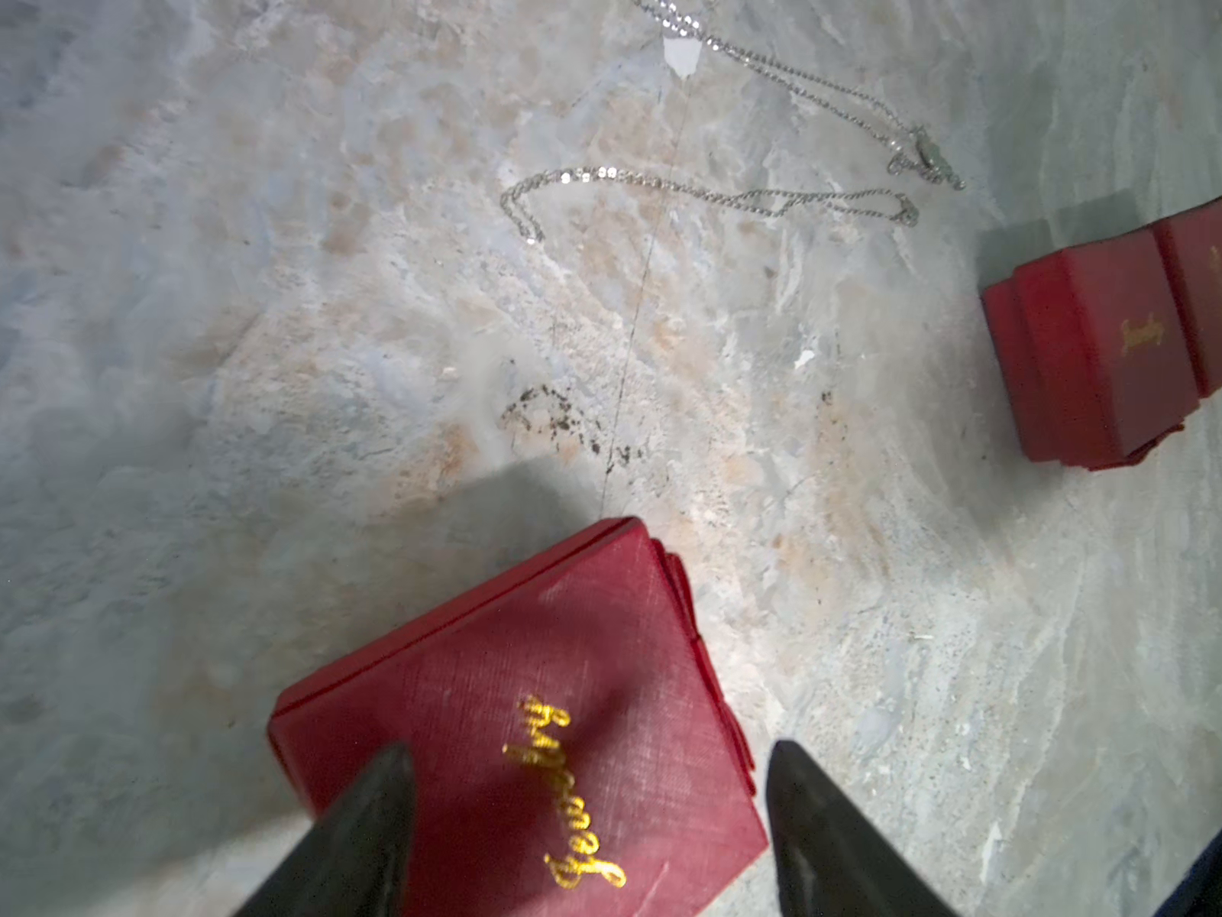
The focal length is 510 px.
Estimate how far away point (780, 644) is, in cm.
17.8
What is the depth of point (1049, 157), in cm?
27.8
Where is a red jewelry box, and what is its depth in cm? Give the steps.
Location: (1084, 316)
Edges: (1063, 250), (1123, 465)
Size in pixels = sqrt((1123 - 1063)^2 + (465 - 250)^2) = 223 px
Physical size: about 8.7 cm
Distance from the camera = focal length * physical size / size in pixels = 510 * 8.7 / 223 = 19.9 cm
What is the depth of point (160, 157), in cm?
12.2
